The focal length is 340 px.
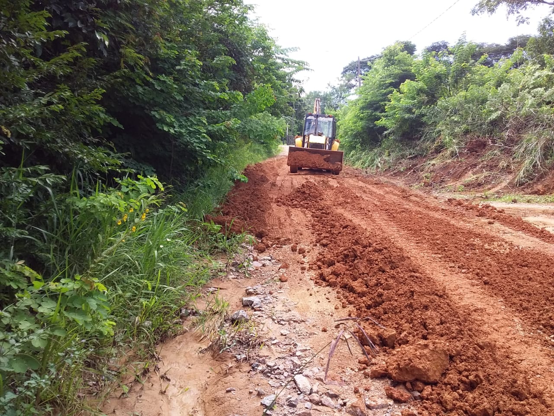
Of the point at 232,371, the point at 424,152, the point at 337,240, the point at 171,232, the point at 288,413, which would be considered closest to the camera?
the point at 288,413

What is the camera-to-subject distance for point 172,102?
4930 mm

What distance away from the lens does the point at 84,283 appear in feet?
6.68

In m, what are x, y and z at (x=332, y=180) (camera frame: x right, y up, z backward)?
(1.87, 0.94, -11.45)

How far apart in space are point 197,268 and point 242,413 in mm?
2016

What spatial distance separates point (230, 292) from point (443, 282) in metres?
2.37

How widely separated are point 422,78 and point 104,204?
1436 cm

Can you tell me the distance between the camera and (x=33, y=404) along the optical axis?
1.85 m

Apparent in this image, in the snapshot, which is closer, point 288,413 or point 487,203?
point 288,413

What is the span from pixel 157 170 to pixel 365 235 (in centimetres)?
337

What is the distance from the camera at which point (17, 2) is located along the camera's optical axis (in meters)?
2.47

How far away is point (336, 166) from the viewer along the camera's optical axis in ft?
42.8

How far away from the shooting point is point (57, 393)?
2.00 meters

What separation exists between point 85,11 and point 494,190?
31.4 ft

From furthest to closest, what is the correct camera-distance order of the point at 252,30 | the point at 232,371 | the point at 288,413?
the point at 252,30 → the point at 232,371 → the point at 288,413

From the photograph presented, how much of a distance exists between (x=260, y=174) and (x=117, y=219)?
28.7 feet

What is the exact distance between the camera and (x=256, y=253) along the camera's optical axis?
5188mm

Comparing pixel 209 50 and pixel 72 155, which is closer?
pixel 72 155

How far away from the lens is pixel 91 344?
8.11ft

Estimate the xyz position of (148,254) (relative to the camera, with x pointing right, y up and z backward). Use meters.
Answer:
(-1.27, -0.46, -3.38)

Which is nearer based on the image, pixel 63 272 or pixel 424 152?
pixel 63 272

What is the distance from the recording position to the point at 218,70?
22.0 ft

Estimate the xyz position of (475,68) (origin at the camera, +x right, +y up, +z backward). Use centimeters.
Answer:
(753, 531, -1298)
